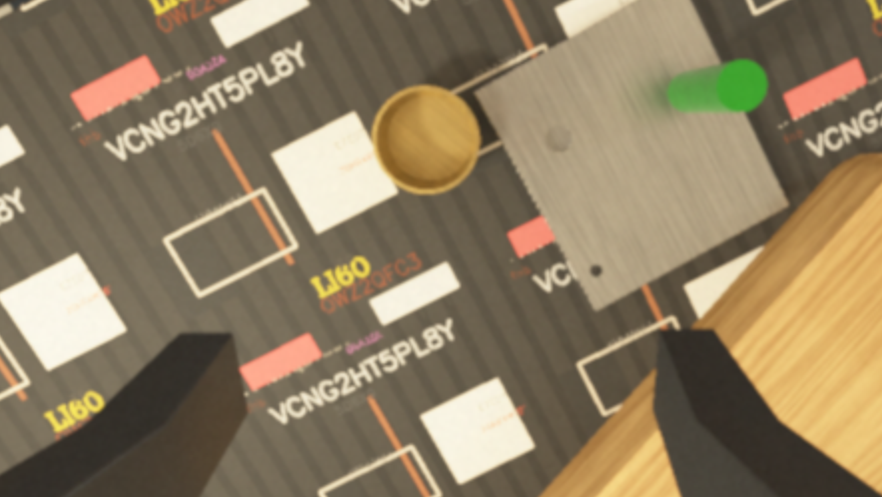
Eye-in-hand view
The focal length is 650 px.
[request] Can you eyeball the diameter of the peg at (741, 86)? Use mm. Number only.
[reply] 20
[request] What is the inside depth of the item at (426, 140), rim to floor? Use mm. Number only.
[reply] 30
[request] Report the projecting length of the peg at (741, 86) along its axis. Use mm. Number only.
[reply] 66
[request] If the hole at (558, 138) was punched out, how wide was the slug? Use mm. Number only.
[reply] 13
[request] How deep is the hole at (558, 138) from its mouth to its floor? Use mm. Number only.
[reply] 5
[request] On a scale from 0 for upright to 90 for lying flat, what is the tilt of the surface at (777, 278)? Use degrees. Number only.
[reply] 0
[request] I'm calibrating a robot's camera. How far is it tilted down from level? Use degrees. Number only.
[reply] 78
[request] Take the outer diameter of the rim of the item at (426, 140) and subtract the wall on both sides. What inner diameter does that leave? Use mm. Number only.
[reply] 45
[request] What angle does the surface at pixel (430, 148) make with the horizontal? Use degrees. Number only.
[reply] 0
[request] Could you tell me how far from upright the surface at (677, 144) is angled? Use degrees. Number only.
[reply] 90
